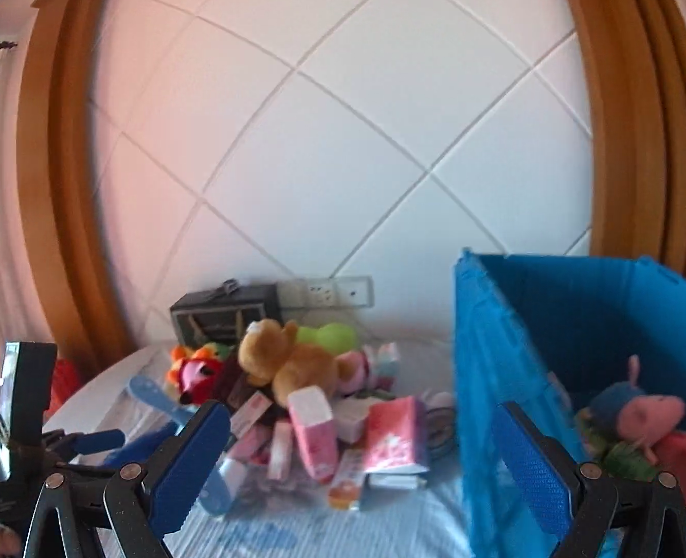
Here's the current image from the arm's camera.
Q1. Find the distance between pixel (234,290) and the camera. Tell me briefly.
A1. From where the picture was taken, pixel (234,290) is about 77.7 centimeters away.

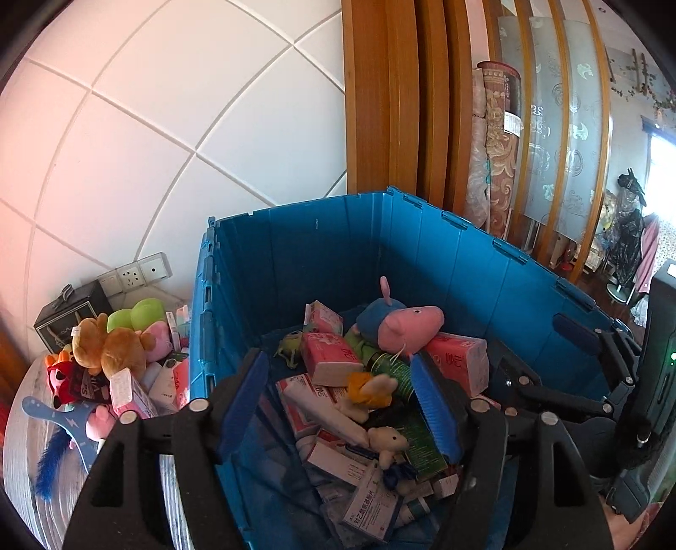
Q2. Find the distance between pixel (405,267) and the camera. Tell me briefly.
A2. From where the picture was taken, pixel (405,267) is about 54.3 centimeters away.

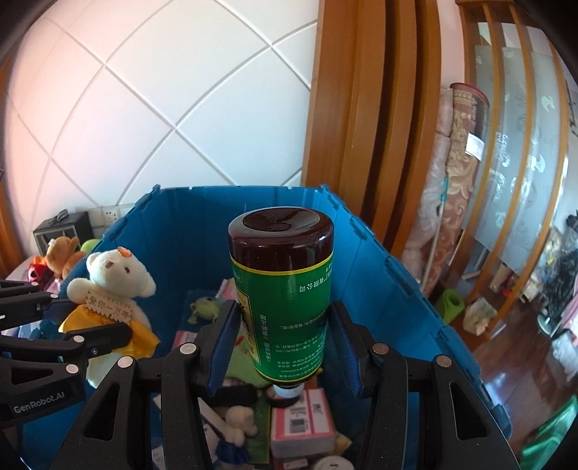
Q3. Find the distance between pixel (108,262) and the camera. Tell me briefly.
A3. From where the picture was taken, pixel (108,262) is about 12.3 centimeters away.

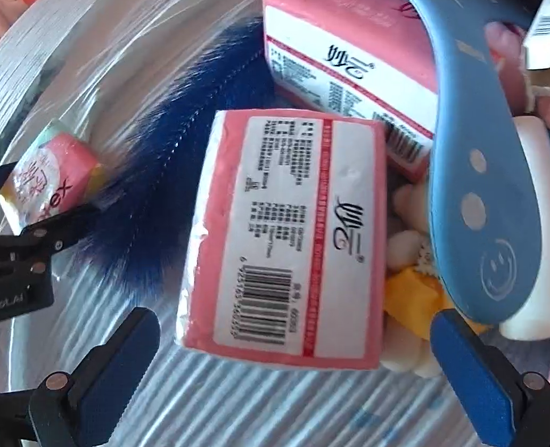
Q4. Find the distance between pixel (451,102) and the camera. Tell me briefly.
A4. From where the picture was taken, pixel (451,102) is about 9.0 centimeters away.

